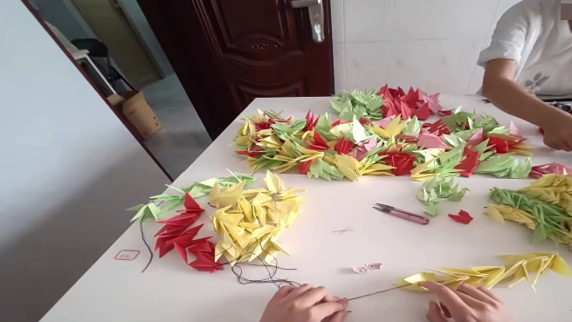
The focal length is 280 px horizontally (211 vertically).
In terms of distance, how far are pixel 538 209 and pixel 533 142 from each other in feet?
1.109

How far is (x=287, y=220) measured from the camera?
1.577 feet

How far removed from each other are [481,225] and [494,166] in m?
0.226

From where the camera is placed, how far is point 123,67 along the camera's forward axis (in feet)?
13.954

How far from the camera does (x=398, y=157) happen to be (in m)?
0.583

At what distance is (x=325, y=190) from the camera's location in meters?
0.561

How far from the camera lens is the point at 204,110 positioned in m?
2.220

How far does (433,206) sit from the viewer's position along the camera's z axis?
0.447 metres

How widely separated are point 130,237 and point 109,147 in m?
0.855

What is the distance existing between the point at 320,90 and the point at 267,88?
0.334 meters

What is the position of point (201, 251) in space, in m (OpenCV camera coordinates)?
(-0.138, 0.195, 0.441)

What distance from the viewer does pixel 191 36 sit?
1.898m

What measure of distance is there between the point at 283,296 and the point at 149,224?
361 millimetres

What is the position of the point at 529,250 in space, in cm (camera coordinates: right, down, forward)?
(37.4, 17.3, 34.3)

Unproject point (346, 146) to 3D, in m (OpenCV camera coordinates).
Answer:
(0.138, -0.041, 0.631)

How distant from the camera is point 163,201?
0.598 metres

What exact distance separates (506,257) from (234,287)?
1.367 feet

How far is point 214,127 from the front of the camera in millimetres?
2342
